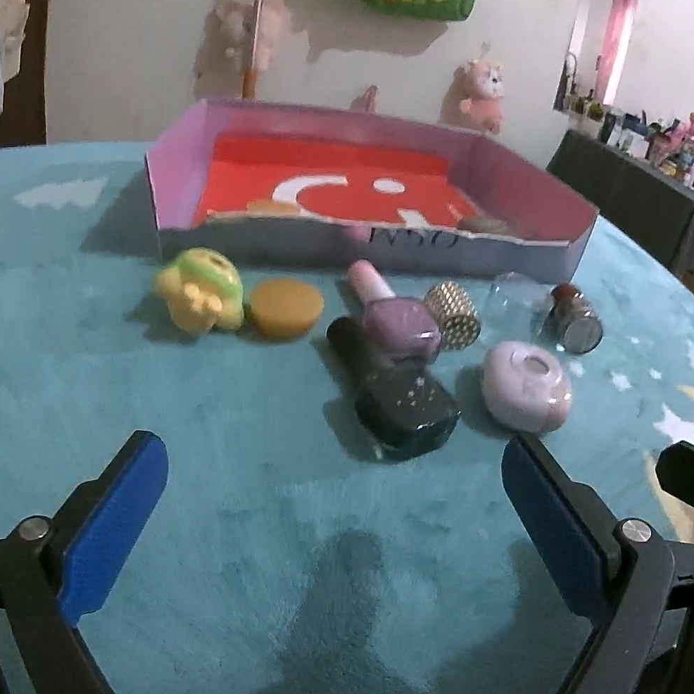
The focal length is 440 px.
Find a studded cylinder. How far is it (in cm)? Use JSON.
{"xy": [452, 314], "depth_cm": 21.8}
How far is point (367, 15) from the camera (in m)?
1.086
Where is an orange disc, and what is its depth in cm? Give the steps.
Position in the image: (284, 307)
Endpoints: (247, 309), (323, 309)
Span in the image = 323 - 247 = 76 px
Real span: about 3.7 cm
Distance from the camera = focal length * real span / span in the image = 440 * 3.7 / 76 = 21.4 cm
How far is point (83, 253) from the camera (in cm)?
25.2
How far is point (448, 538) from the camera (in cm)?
13.8
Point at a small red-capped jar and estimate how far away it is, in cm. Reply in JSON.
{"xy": [572, 318], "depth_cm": 23.6}
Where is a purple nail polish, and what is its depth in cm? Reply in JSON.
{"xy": [396, 318], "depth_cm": 21.2}
